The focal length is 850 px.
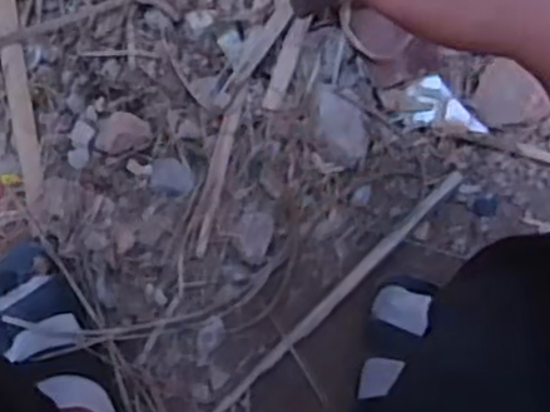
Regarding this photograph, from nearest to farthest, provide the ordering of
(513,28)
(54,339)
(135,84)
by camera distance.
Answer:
1. (513,28)
2. (54,339)
3. (135,84)

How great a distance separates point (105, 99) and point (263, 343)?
0.942 feet

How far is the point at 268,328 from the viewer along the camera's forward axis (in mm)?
801

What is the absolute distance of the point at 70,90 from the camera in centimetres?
83.5

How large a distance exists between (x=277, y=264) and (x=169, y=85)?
20.2 cm

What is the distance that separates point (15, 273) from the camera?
813 millimetres

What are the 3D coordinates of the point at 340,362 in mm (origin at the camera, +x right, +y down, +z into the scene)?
(59, 144, 784)

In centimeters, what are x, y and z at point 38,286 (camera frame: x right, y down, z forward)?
(-22.5, 7.6, 78.4)

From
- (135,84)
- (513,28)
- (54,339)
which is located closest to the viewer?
(513,28)

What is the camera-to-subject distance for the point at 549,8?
0.989ft

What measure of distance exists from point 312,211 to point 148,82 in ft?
0.672

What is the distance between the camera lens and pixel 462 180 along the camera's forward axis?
0.801 metres

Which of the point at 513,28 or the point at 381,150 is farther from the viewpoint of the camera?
the point at 381,150

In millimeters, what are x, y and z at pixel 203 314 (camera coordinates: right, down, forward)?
(-68, 103, 797)

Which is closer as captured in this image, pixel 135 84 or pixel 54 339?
pixel 54 339

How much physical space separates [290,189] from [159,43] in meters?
0.194

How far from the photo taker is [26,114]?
2.635 ft

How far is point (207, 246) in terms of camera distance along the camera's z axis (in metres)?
0.787

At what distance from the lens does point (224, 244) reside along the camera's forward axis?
79.6cm

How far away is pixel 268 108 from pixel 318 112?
50 mm

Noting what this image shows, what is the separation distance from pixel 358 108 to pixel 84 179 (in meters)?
0.266

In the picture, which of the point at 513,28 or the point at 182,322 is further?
the point at 182,322

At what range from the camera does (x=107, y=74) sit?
32.96 inches
